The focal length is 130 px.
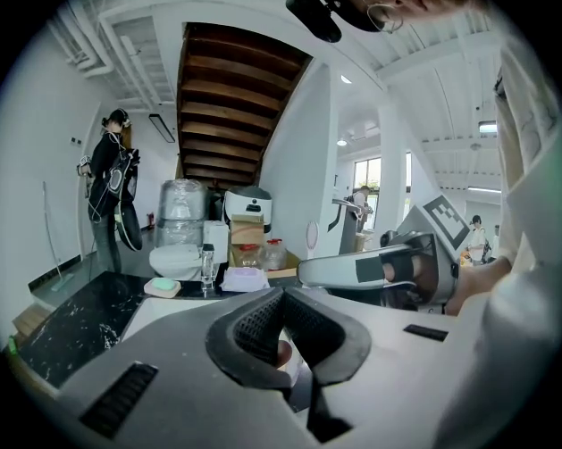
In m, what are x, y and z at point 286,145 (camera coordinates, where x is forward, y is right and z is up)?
(1.575, 0.067, 1.009)

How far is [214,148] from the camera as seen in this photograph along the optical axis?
1739mm

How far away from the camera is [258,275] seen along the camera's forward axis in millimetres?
513

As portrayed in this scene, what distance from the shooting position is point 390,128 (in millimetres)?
1104

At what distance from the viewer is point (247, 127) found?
1589 millimetres

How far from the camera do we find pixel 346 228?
4.824ft

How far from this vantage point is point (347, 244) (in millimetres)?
1512

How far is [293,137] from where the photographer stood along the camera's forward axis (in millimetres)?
1416

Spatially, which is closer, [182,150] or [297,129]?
[297,129]

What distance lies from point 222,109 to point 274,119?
2.249 feet

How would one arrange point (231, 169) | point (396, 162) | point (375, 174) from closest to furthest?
point (396, 162)
point (231, 169)
point (375, 174)

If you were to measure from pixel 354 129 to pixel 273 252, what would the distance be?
20.144 ft

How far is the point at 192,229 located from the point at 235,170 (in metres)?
1.348

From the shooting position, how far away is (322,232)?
1016mm

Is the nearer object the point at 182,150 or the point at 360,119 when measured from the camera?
the point at 182,150

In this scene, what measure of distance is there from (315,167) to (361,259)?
3.592 feet

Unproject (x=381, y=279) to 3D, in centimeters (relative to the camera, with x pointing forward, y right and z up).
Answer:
(9.4, 8.5, -4.7)

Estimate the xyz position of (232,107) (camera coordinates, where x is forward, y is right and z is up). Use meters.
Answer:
(1.322, -0.614, 1.477)

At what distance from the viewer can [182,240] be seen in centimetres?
125.9

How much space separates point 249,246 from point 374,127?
628.4cm

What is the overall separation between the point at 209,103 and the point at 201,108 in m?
0.117

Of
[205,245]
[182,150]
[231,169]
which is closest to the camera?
[205,245]

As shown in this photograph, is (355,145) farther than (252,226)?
Yes
